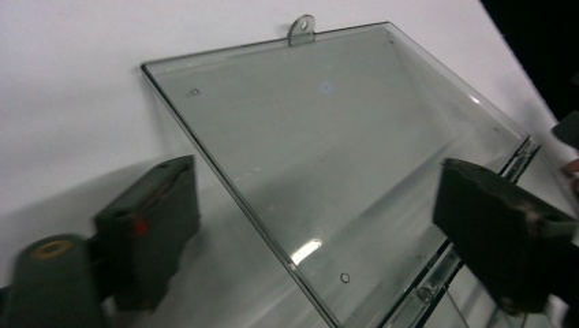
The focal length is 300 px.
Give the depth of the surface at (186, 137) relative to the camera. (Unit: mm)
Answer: 118 mm
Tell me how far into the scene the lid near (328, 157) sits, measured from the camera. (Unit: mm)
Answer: 151 mm
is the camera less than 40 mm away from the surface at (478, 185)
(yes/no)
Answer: No
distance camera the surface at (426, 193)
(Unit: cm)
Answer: 17.9 cm
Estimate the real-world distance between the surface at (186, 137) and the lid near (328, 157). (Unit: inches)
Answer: 2.7 in
